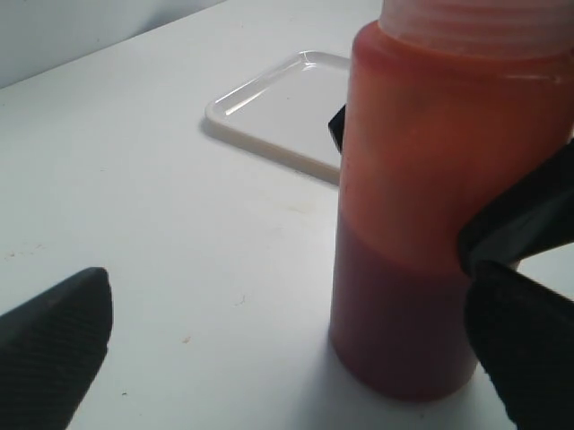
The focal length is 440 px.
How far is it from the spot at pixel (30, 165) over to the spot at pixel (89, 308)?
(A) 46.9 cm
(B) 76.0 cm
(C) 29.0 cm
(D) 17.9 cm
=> C
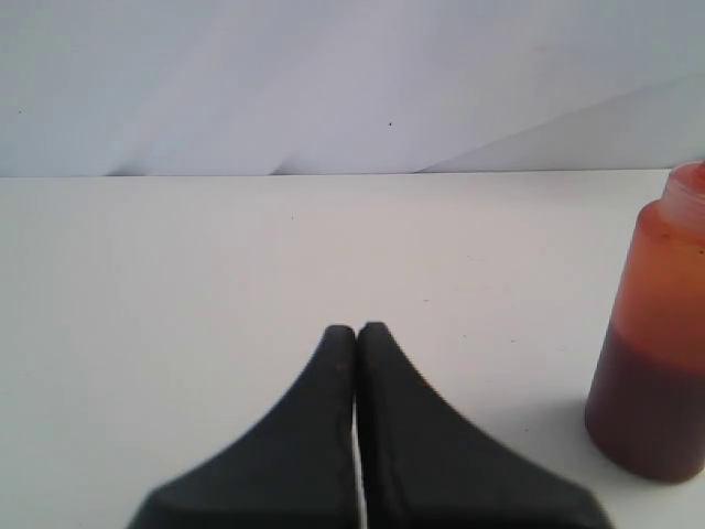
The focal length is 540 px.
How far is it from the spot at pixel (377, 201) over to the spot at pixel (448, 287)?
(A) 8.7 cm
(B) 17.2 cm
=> B
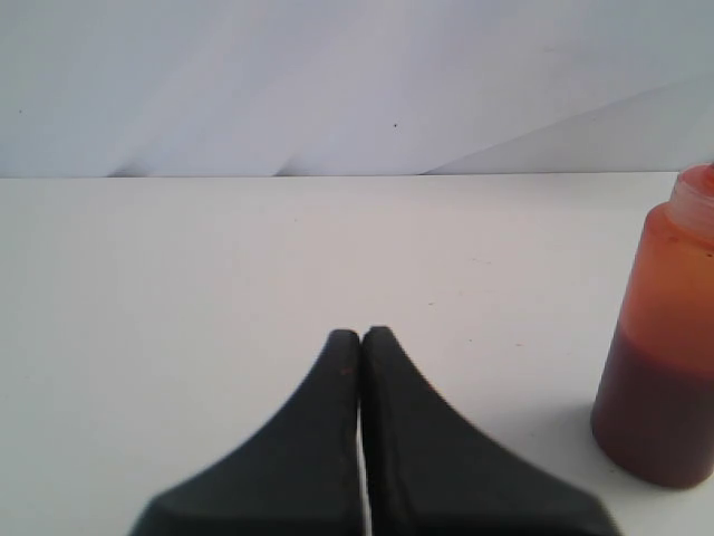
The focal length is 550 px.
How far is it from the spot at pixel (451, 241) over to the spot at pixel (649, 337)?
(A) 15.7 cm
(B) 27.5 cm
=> B
